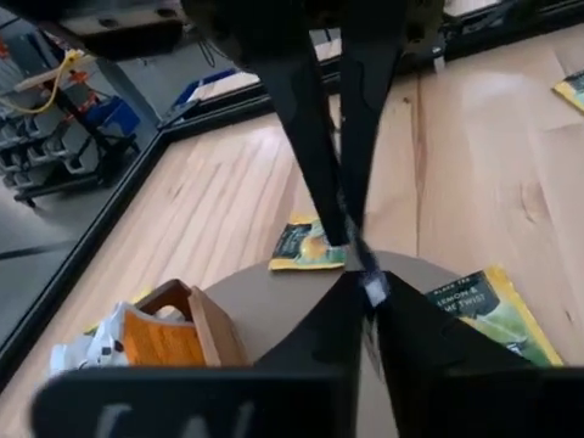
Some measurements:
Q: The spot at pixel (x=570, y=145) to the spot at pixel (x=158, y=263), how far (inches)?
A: Roughly 15.4 in in a straight line.
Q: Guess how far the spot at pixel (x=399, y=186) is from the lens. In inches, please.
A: I'd estimate 13.3 in.
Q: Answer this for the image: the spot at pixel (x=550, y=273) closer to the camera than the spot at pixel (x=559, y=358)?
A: nope
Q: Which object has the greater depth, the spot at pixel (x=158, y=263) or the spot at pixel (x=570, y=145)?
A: It's the spot at pixel (x=158, y=263).
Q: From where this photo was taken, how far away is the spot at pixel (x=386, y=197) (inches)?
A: Depth: 13.3 in.
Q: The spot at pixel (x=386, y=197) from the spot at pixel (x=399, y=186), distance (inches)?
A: Approximately 0.6 in.
